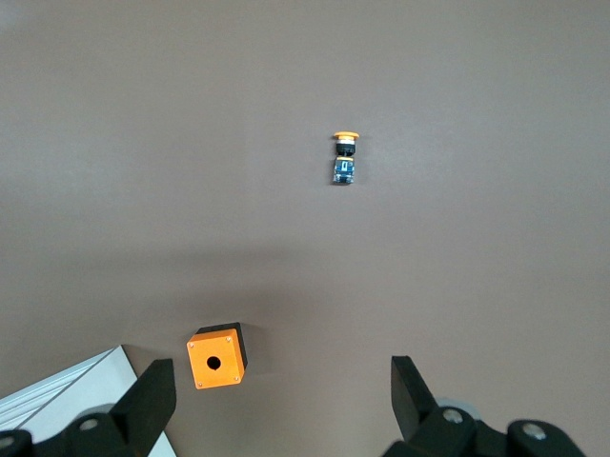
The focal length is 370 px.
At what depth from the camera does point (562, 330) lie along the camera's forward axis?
615mm

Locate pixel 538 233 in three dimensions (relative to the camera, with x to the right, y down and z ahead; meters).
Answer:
(0.379, 0.006, 0.599)

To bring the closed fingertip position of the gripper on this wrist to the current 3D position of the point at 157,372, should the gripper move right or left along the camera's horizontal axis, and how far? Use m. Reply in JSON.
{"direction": "left", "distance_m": 0.046}

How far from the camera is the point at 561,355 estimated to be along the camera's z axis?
62.0 cm

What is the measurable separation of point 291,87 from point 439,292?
1.357ft

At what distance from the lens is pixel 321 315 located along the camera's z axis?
0.62m

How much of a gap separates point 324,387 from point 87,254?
1.520ft

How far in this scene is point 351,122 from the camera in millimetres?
586

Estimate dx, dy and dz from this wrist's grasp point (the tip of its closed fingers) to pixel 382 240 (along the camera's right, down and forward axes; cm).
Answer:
(13.4, -4.3, 44.1)

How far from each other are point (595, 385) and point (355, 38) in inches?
27.69

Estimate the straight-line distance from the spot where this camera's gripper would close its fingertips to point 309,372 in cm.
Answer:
50.4

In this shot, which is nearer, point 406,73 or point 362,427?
point 406,73

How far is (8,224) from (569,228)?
93.1cm

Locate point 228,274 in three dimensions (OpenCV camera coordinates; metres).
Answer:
(-0.132, 0.075, 0.617)

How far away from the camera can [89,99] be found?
59.0 centimetres

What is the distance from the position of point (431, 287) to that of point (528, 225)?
0.19 meters

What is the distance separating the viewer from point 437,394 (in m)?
0.63

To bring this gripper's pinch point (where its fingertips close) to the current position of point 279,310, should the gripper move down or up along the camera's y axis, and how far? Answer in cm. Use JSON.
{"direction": "down", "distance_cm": 7.7}

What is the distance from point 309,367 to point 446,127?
459 mm

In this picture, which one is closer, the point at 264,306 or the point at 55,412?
the point at 55,412

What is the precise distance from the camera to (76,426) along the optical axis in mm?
101

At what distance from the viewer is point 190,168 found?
1.967 ft

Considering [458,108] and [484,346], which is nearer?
[458,108]

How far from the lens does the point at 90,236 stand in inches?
24.16

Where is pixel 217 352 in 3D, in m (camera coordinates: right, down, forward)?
(-0.137, 0.189, 0.565)
